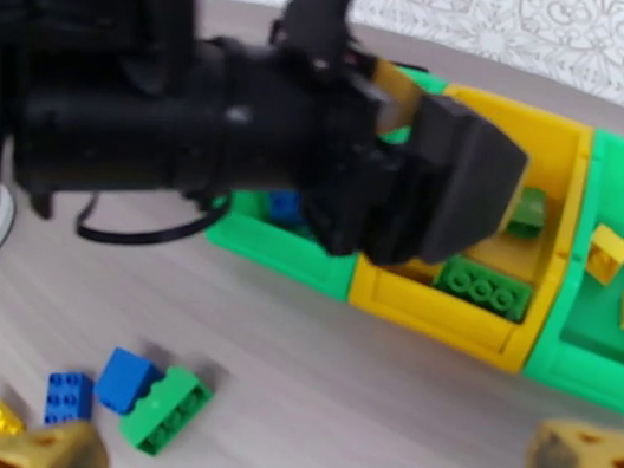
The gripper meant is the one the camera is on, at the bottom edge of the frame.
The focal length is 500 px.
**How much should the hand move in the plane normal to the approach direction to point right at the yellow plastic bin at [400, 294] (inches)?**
right: 1.8 inches, then down: 3.8 inches

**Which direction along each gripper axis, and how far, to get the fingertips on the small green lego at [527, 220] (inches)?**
right: 6.2 inches, then down: 3.3 inches, then forward: 10.1 inches

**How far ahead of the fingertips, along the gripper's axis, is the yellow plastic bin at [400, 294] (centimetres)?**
approx. 18.6 centimetres

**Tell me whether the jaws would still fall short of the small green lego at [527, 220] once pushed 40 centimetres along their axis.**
no

